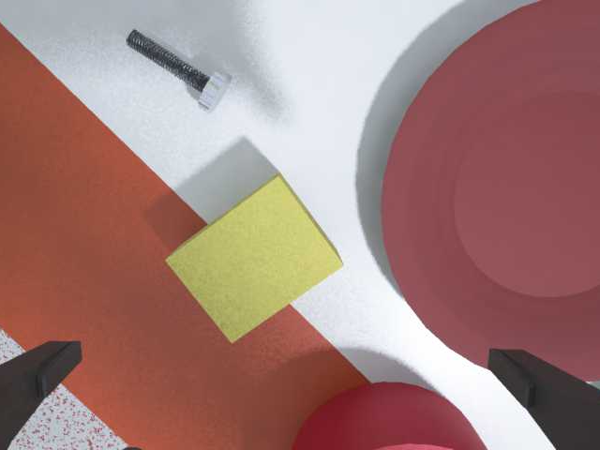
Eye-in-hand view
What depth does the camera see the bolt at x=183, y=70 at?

~18.9 cm

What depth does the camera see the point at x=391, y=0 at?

~19.9 cm

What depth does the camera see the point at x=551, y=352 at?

~21.5 cm

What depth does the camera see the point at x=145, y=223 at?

~21.3 cm

